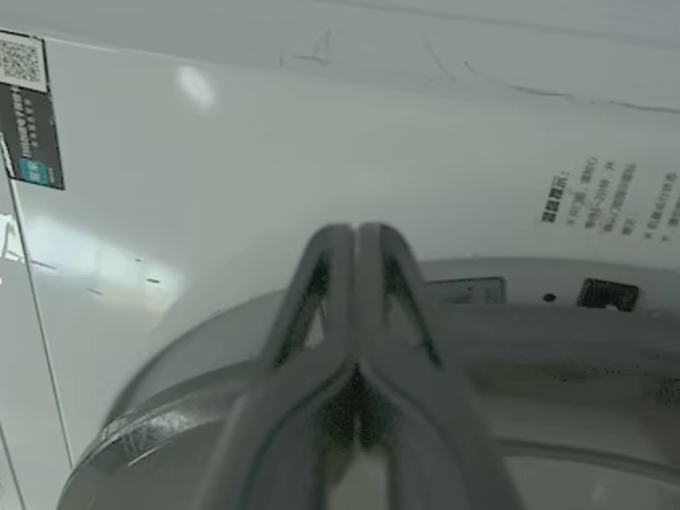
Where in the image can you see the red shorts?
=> I don't see any red shorts in this image.
